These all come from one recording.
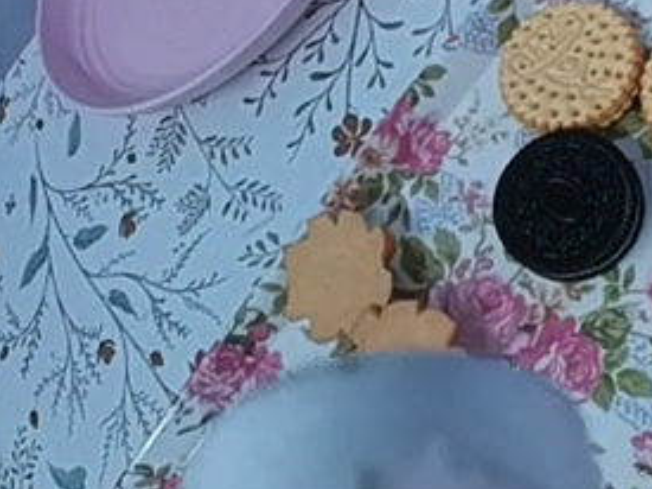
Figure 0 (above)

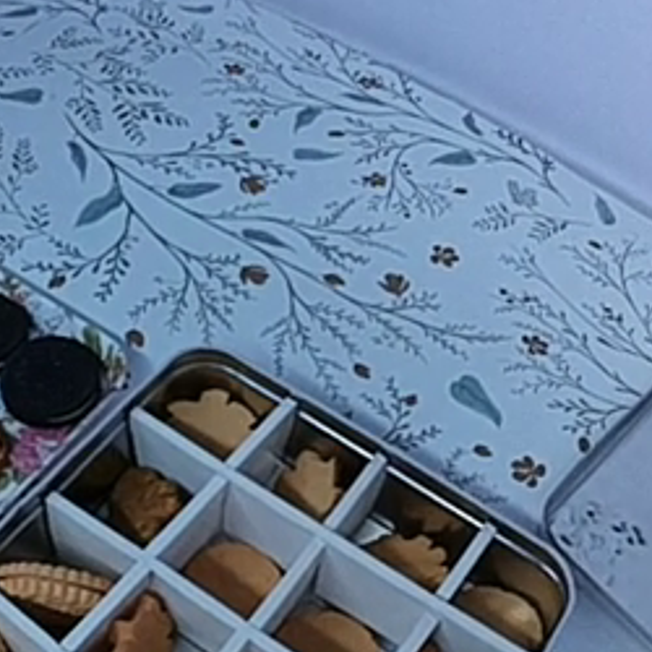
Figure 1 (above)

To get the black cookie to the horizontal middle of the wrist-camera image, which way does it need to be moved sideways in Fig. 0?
Left
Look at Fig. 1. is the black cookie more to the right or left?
Left
